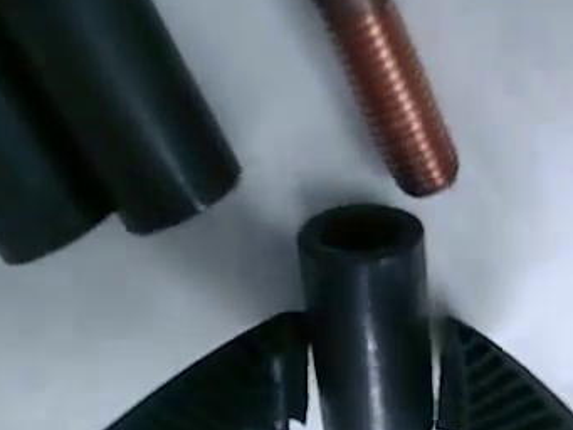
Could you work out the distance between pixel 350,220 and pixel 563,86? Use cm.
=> Approximately 3.5 centimetres
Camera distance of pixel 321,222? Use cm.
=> Approximately 10.8 centimetres
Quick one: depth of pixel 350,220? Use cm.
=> Approximately 10.9 centimetres
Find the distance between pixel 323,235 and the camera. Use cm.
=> Approximately 10.7 centimetres
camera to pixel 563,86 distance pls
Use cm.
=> Approximately 9.8 centimetres
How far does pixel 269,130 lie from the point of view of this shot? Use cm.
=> Approximately 10.6 centimetres
